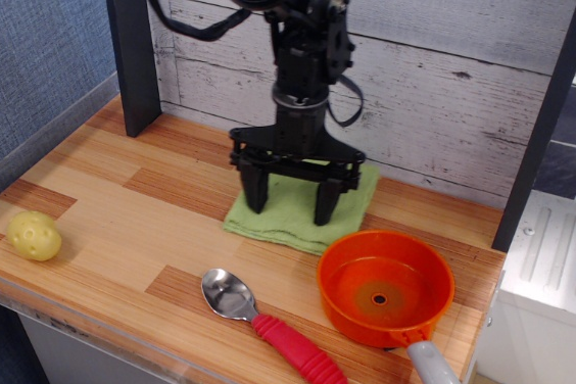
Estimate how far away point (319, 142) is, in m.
0.461
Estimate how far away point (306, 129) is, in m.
0.434
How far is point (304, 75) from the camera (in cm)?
40.5
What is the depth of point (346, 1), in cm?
37.9
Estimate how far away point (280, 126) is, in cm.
43.9
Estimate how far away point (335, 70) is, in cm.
40.8
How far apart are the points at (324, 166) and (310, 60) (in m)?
0.096
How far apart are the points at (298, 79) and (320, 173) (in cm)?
8.1
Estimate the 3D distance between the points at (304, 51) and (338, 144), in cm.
8.5
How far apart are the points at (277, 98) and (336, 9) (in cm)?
7.3
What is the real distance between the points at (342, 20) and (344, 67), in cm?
4.2
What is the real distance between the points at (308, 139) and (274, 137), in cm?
3.5
